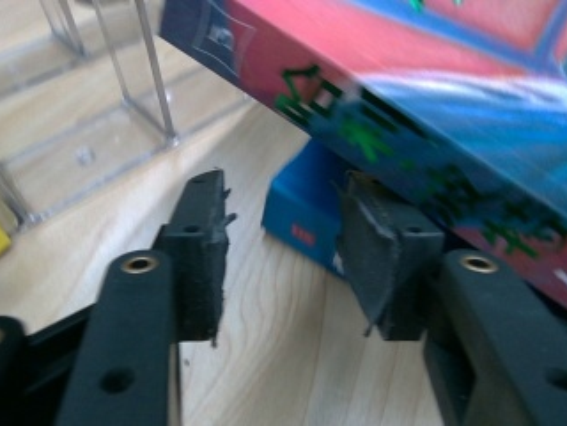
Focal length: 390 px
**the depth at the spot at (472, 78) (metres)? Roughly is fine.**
0.09 m

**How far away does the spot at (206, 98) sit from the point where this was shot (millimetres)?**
226 mm

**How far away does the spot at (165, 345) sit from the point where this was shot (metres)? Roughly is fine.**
0.05 m

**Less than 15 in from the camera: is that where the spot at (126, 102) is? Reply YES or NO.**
YES

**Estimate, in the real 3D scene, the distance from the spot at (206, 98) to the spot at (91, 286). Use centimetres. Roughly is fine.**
13 cm

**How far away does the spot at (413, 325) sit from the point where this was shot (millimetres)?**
85 mm

